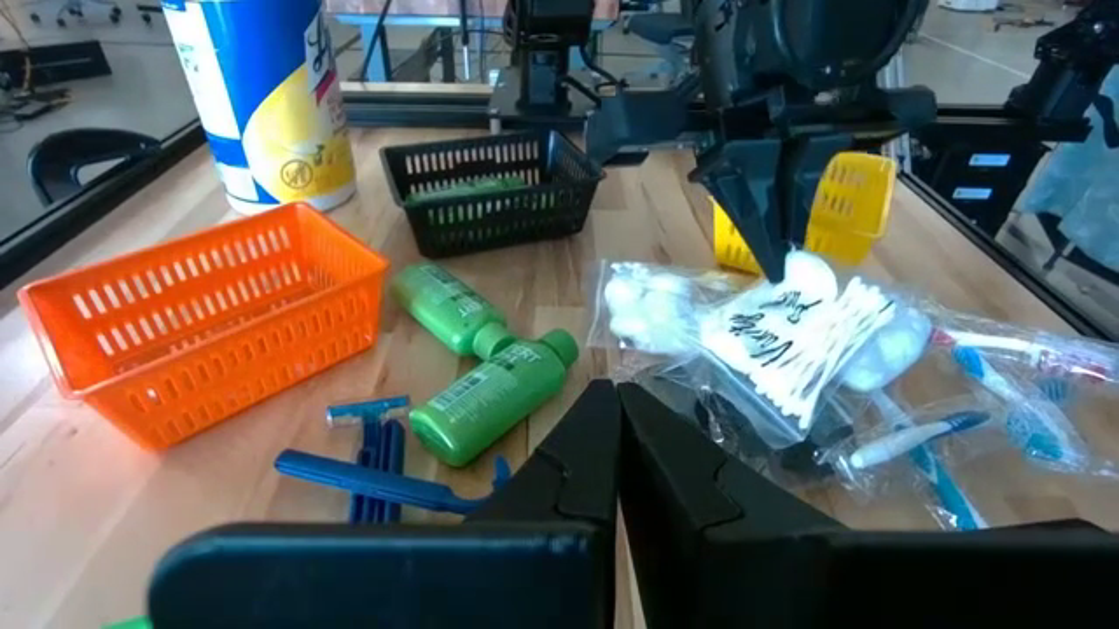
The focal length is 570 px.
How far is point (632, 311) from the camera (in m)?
0.355
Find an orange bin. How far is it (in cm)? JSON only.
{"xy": [184, 329], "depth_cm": 34.8}
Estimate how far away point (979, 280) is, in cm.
42.5
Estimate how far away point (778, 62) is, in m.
0.263
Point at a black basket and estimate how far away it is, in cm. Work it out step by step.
Pixel: (464, 224)
Endpoints: (397, 203), (597, 182)
Size in the image = √((597 − 397)² + (203 − 182)²) = 201 px
Actual size ≈ 14.8 cm
Depth = focal length × actual size ÷ size in the image = 570 × 14.8 ÷ 201 = 42.0 cm
